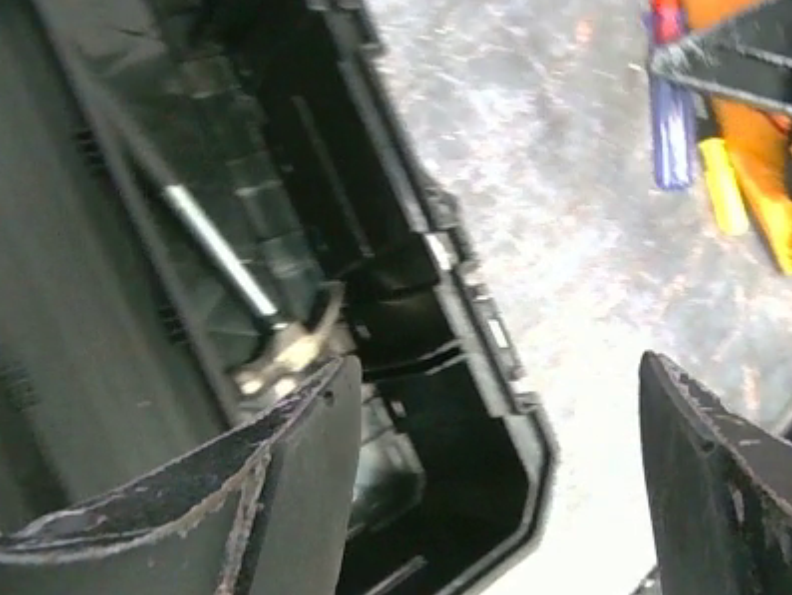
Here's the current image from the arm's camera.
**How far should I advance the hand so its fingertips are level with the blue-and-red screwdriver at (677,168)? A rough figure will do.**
about 24 centimetres

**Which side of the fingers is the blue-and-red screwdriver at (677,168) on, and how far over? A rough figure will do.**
right 9 centimetres

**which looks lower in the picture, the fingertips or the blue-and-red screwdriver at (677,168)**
the fingertips

